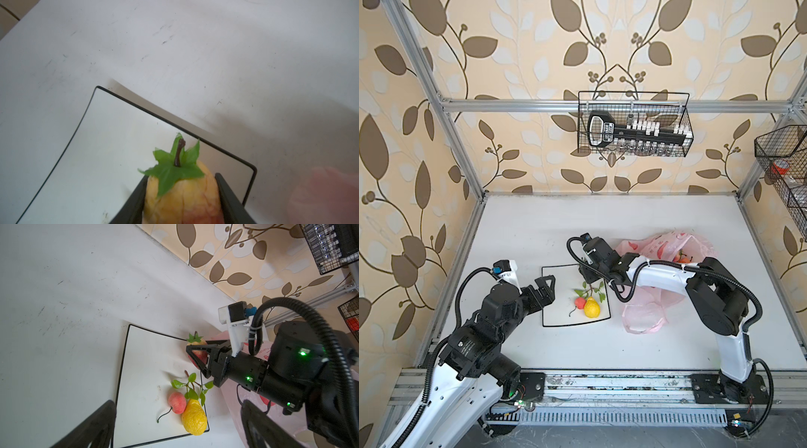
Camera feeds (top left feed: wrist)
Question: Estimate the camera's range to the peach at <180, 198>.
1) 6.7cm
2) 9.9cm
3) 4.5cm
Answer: 1

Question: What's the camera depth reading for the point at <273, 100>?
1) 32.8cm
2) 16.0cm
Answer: 2

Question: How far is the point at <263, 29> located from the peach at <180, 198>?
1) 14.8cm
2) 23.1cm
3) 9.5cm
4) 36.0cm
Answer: 2

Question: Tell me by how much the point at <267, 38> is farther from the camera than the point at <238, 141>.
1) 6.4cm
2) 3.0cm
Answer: 2

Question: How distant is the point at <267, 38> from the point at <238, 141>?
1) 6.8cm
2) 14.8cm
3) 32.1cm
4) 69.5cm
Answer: 2

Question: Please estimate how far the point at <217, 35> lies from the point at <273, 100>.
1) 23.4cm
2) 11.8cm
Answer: 2

